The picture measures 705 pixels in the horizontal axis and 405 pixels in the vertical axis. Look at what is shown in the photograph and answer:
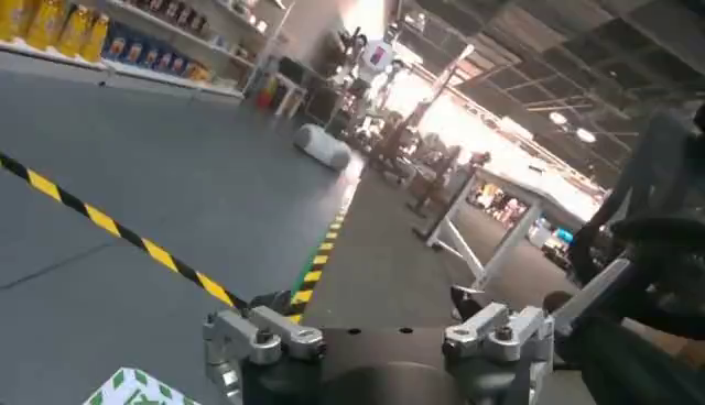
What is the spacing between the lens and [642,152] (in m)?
0.88

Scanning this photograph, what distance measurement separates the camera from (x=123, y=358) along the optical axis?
25.82 inches

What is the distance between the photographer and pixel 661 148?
879mm

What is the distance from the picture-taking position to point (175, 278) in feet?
3.02

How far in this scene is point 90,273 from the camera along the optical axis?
2.531 ft

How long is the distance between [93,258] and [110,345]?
249mm

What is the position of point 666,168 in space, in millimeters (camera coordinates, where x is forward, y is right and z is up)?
(878, 773, 96)

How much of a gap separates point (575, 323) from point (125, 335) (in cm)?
86.8

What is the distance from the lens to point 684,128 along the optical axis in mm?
888

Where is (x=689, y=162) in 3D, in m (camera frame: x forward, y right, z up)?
(0.884, 0.832, 0.114)

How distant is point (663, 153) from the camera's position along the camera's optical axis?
87.9 cm

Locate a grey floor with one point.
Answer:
(132, 166)

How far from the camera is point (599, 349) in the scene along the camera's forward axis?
2.091 ft
